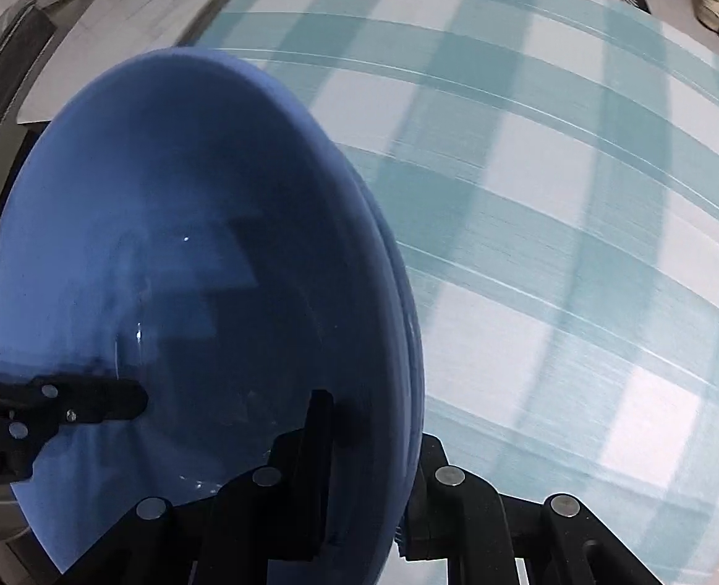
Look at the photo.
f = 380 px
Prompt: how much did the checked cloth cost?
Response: can't tell from a photo

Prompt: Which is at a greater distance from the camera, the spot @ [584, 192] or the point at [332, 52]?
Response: Farther: the point at [332, 52]

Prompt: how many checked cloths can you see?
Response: There is one checked cloth.

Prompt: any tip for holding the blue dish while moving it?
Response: Keep a firm grip on the rim and move slowly so the smooth surface doesn't slip.

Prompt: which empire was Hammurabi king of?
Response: Babylonian Empire

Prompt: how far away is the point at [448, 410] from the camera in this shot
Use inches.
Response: Roughly 10.0in from the viewpoint.

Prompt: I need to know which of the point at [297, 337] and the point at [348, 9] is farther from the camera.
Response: The point at [348, 9].

